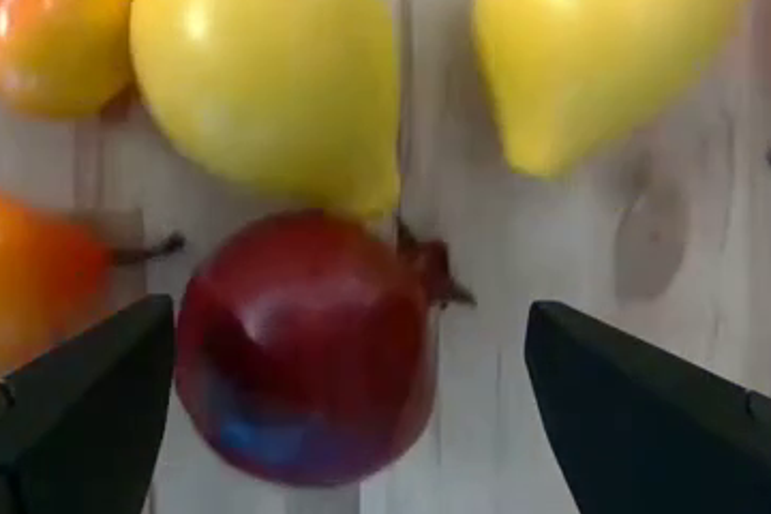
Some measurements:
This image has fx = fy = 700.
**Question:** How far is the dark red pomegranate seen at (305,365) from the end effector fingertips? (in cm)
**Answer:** Distance is 1.0 cm.

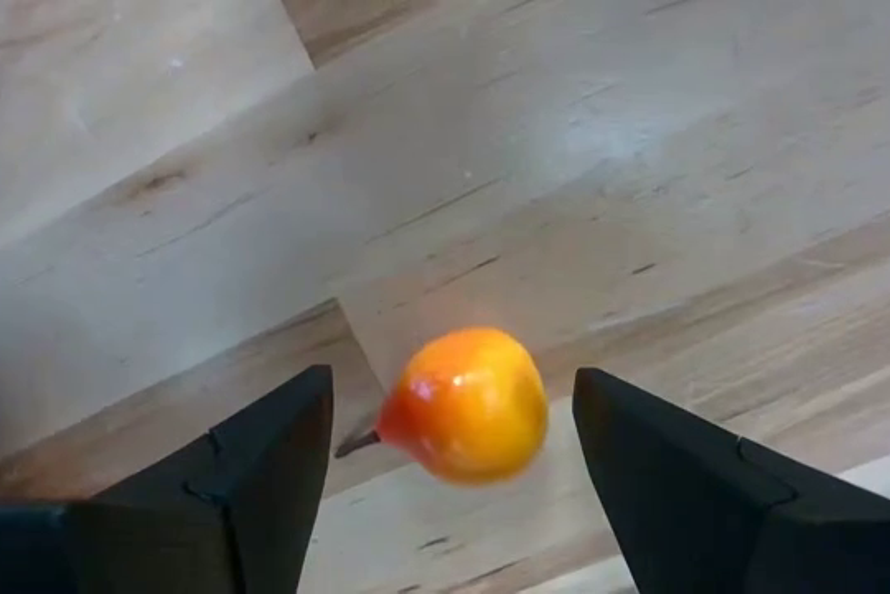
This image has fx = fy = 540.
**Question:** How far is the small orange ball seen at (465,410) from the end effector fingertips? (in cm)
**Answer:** Distance is 0.7 cm.

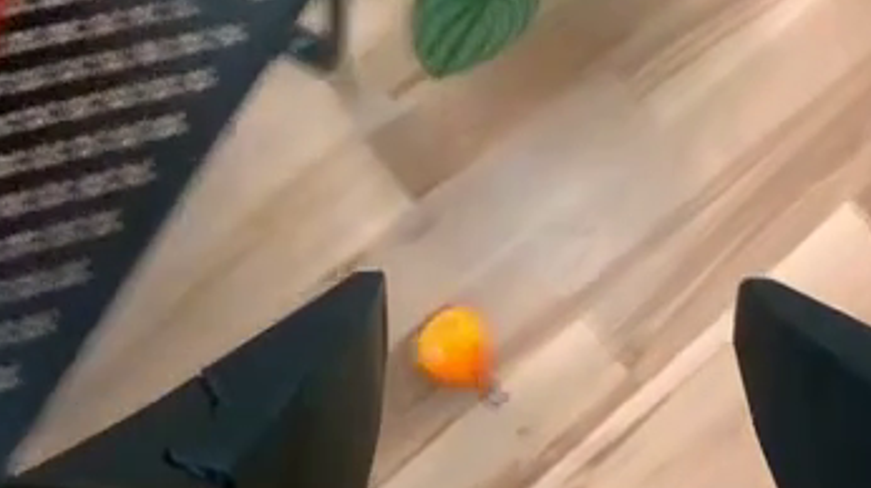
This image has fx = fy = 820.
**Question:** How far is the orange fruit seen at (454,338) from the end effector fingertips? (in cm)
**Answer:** Distance is 24.5 cm.

